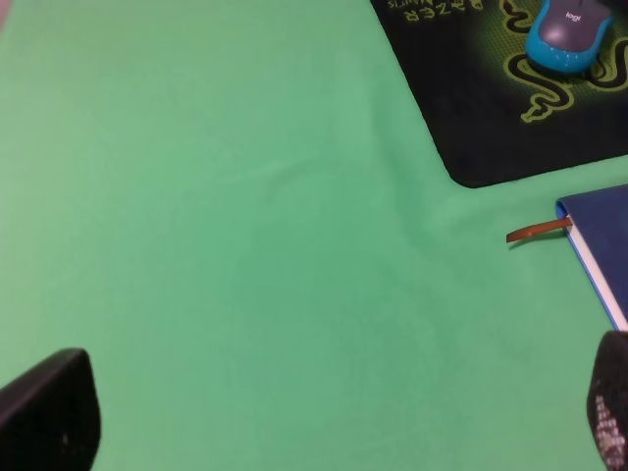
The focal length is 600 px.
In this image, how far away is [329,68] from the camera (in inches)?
19.78

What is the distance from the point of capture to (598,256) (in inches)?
15.29

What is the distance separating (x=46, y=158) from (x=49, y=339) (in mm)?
150

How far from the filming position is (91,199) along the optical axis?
43.3 centimetres

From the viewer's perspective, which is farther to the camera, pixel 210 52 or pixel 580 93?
pixel 210 52

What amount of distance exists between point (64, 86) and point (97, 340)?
0.23 m

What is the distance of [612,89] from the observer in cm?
48.1

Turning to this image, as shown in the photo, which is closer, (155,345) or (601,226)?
(155,345)

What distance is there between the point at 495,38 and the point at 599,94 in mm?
98

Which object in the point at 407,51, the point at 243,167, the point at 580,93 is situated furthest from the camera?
the point at 407,51

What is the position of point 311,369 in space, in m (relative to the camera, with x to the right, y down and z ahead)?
(-0.001, 0.083, 0.363)

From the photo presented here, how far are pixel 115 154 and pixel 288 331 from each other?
198 millimetres

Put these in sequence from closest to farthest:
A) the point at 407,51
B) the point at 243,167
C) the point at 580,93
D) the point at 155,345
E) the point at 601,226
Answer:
1. the point at 155,345
2. the point at 601,226
3. the point at 243,167
4. the point at 580,93
5. the point at 407,51

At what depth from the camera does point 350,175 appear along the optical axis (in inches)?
17.38

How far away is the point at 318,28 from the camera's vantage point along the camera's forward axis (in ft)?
1.74

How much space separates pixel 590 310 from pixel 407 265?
0.12m

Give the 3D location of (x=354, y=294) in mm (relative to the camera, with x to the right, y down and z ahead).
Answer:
(27, 41, 389)

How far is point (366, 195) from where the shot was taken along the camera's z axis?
432mm

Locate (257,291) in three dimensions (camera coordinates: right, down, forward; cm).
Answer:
(-3.7, 3.9, 39.1)

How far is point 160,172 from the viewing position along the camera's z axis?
0.45 meters

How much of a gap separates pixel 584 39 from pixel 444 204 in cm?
17.9

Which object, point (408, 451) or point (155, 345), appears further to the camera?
point (155, 345)

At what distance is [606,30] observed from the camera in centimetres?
52.0
